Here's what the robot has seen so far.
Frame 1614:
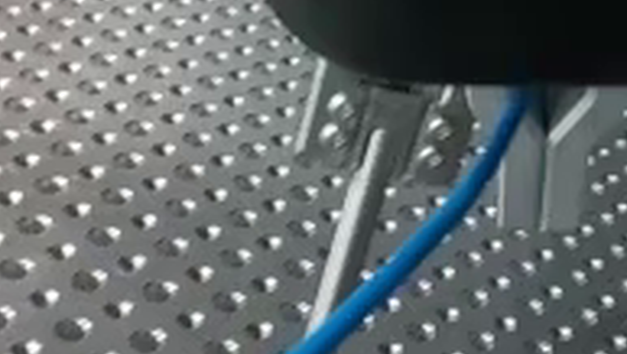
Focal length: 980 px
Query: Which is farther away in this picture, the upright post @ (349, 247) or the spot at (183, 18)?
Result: The spot at (183, 18)
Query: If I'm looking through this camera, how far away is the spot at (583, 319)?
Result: 13.2in
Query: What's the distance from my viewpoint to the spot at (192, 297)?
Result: 12.0in
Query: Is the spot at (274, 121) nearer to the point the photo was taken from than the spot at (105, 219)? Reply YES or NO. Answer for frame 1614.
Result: NO
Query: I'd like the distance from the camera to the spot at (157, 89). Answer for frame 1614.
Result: 15.4in
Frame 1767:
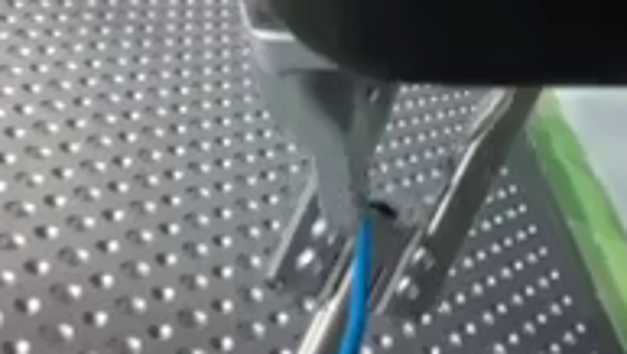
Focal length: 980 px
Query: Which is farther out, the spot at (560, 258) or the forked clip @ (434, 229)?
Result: The spot at (560, 258)
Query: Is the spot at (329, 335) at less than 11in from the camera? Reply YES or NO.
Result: YES
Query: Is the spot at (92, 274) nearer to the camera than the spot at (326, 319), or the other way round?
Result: The spot at (326, 319)
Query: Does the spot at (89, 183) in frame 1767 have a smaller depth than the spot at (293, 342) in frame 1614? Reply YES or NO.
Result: NO
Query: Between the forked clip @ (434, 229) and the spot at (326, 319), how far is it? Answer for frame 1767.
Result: 1.1in
